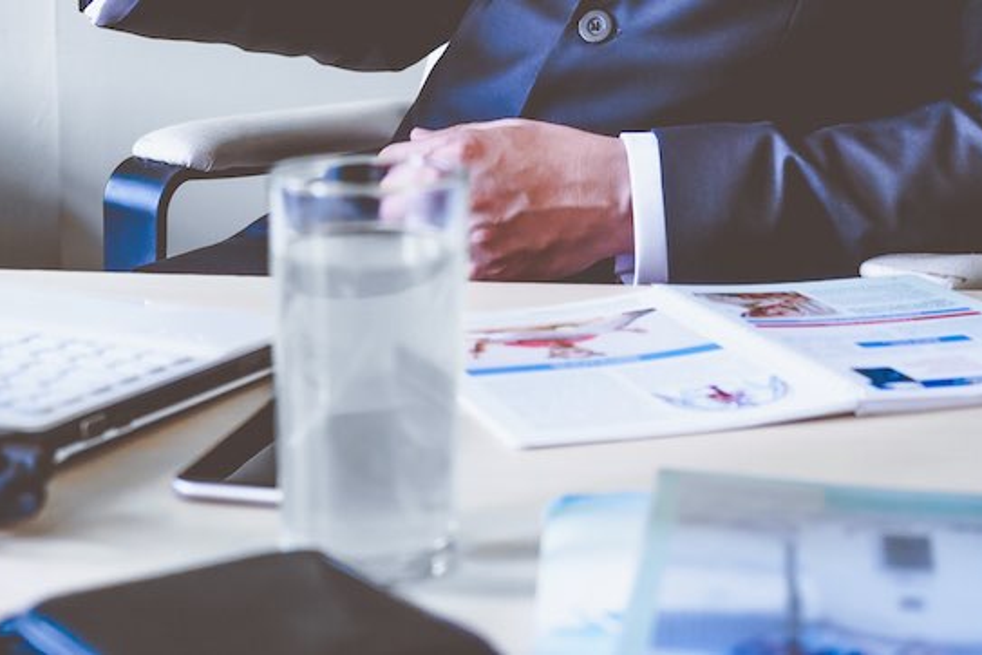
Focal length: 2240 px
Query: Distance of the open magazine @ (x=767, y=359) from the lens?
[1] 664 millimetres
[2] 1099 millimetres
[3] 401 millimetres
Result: 2
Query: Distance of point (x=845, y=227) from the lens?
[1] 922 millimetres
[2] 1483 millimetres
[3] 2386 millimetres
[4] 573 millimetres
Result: 2
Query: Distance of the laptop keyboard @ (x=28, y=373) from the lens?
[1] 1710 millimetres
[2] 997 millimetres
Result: 2
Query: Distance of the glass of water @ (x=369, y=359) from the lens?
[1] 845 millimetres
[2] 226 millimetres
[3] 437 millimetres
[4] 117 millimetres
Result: 1
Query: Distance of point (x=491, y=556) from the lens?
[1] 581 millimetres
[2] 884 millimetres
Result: 2
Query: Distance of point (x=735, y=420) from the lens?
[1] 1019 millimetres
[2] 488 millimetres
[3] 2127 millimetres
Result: 1
